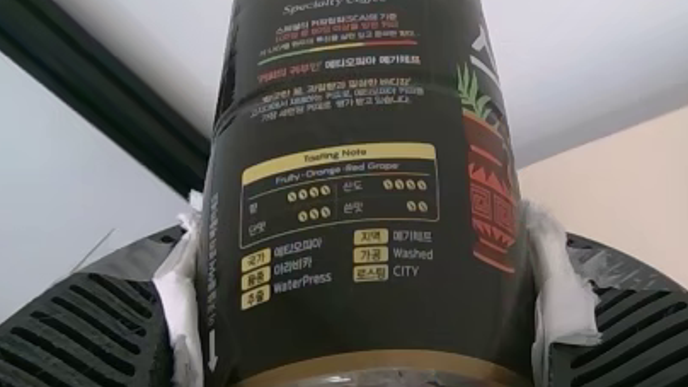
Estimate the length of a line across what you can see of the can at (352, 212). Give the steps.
Real size ~ 5.2 cm
Edges: (202, 217), (519, 207)
Size in the image = sqrt((519 - 202)**2 + (217 - 207)**2) = 317 px
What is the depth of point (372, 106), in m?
0.106
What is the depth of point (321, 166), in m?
0.102
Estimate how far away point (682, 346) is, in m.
0.086
